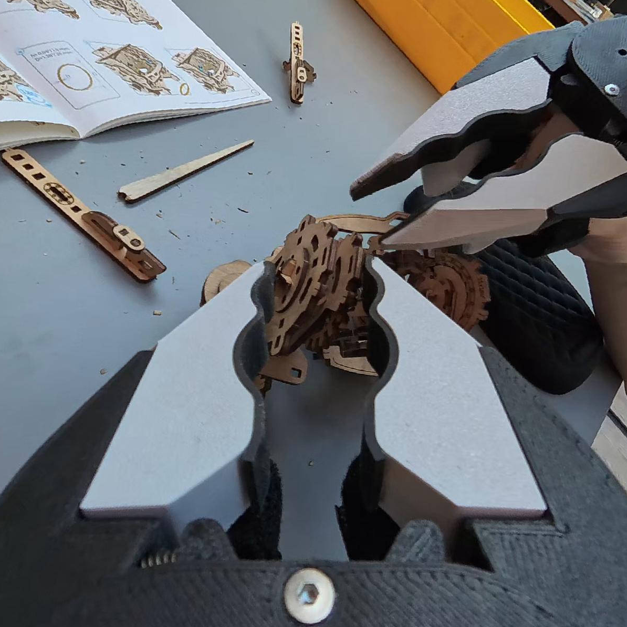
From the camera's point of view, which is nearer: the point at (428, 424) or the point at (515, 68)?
point at (428, 424)
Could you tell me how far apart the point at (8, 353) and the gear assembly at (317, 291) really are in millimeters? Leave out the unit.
107
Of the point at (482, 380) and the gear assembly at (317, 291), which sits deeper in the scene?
gear assembly at (317, 291)
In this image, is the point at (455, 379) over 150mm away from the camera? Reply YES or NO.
NO.
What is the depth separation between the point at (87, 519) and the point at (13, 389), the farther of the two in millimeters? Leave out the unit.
78
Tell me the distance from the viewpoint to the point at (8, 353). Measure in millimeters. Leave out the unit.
147
